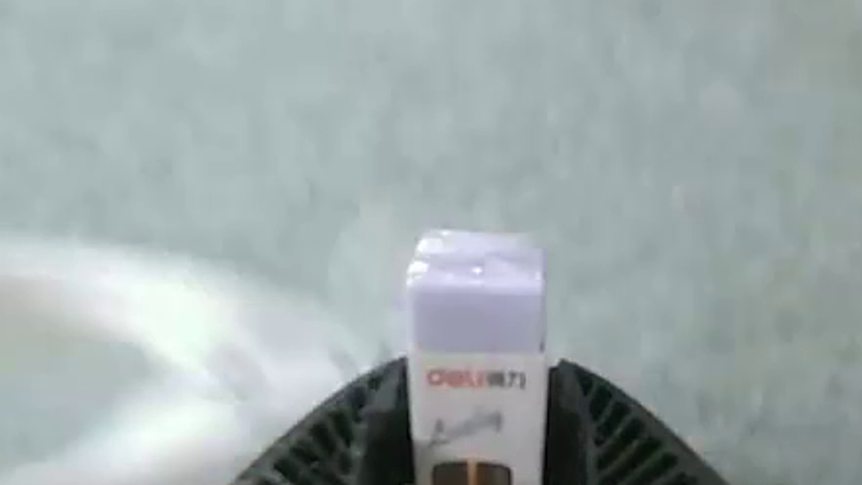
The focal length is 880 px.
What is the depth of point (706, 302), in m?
0.349
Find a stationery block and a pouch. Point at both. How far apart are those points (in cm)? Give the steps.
Stationery block: at (477, 302), depth ≈ 12.0 cm
Pouch: at (100, 378), depth ≈ 40.3 cm
Gap in the image plane ≈ 19.5 cm
Depth gap = 40.3 - 12.0 = 28.3 cm
Distance = √(gap in the image plane² + depth gap²) = √(19.5² + 28.3²) = 34.4 cm
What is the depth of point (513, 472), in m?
0.131
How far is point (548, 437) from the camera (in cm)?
13.3
